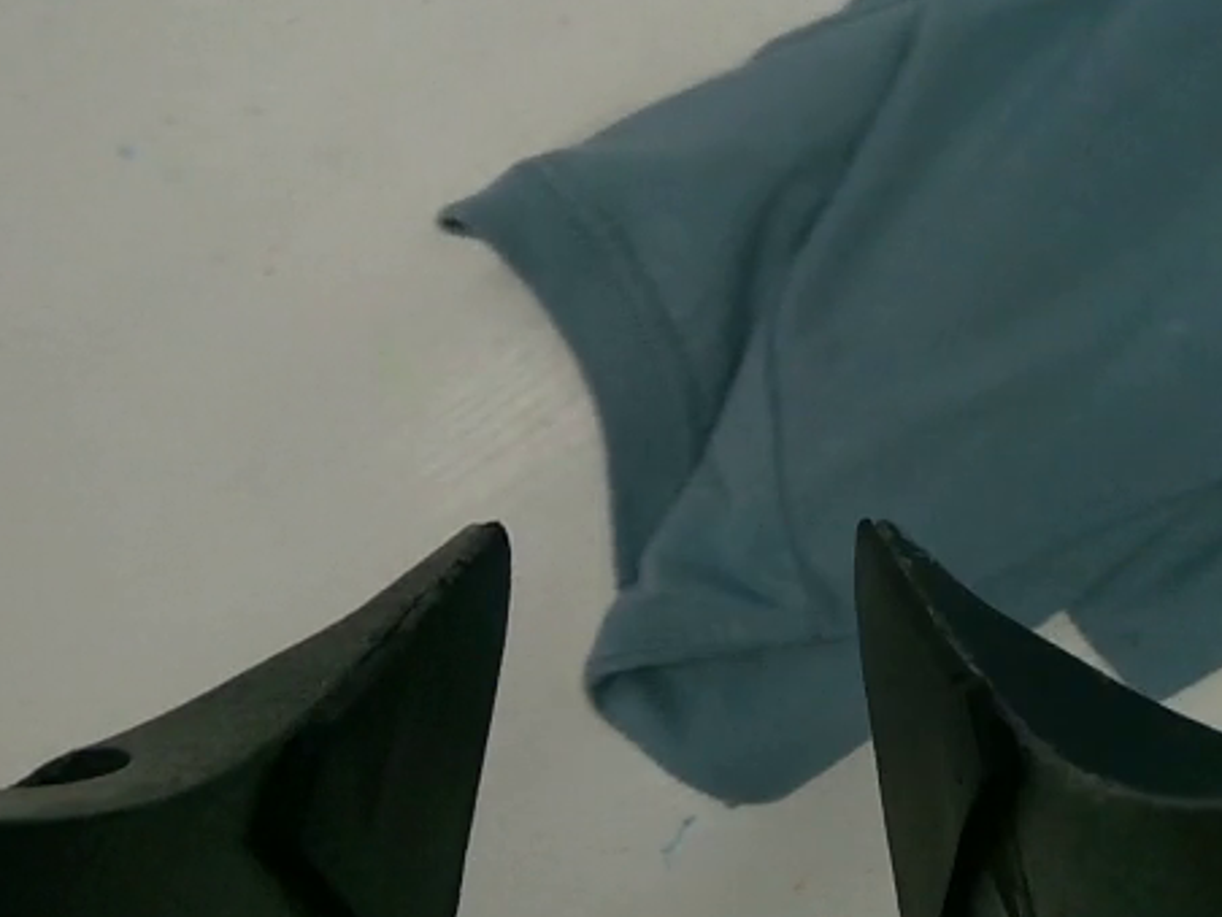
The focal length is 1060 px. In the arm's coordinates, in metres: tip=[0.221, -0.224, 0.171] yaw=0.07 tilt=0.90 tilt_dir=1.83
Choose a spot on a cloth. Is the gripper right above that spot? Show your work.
Cloth: at (1136, 258)
Going straight down, the gripper lands at: (815, 475)
Error right in the picture ~ 0.082 m
Error up in the picture ~ 0.057 m
Picture right, in the arm's axes = (cos(yaw), sin(yaw)) = (cos(0.07), sin(0.07)) = (0.998, 0.070)
Picture up, in the arm's axes = (-sin(yaw), cos(yaw)) = (-0.070, 0.998)
Move = error right * picture right + error up * picture up = 0.082 * (0.998, 0.070) + 0.057 * (-0.070, 0.998) = (0.078, 0.063) m
New position = tip + move = (0.221, -0.224) + (0.078, 0.063) = (0.299, -0.161) m
Distance to move = sqrt(0.078**2 + 0.063**2) = 0.100 m
Lined up (within 0.02 m)? 0.100 >= 0.02, so no
